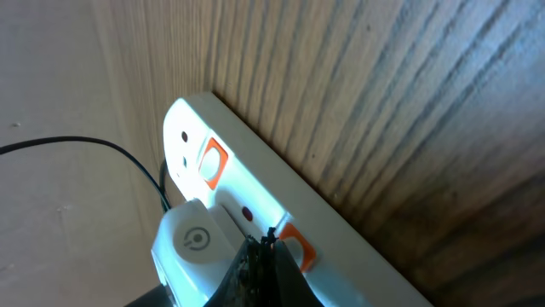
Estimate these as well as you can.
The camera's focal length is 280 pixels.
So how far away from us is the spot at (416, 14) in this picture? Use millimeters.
Close to 65 millimeters.
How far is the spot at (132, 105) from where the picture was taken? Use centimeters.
31.7 centimeters.
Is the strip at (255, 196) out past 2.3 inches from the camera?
yes
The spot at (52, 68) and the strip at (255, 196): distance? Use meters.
0.358 meters
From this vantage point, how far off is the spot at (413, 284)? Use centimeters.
The depth is 9.0 centimeters.
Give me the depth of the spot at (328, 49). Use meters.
Looks like 0.087 meters.
